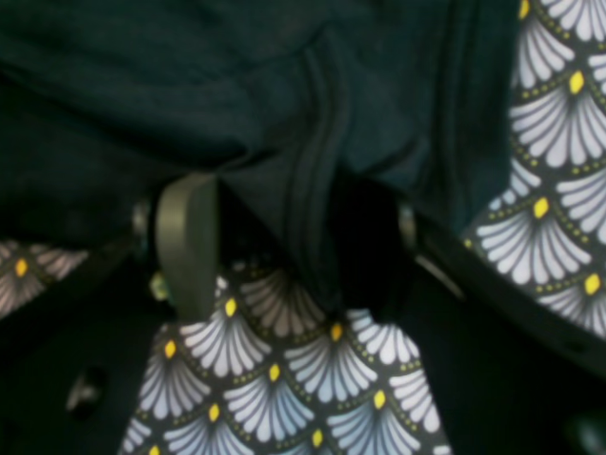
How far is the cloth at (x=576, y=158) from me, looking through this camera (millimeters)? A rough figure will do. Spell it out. one hundred nineteen millimetres
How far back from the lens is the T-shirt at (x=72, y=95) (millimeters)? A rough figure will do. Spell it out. one hundred three millimetres
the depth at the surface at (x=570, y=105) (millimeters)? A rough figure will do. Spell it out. one hundred eighteen millimetres
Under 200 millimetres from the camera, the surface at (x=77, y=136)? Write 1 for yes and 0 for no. 1
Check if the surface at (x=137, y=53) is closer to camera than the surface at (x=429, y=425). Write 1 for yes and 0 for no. 1
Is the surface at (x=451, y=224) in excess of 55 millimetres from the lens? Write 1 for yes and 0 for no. 1
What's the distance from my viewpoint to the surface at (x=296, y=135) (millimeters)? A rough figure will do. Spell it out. one hundred six millimetres
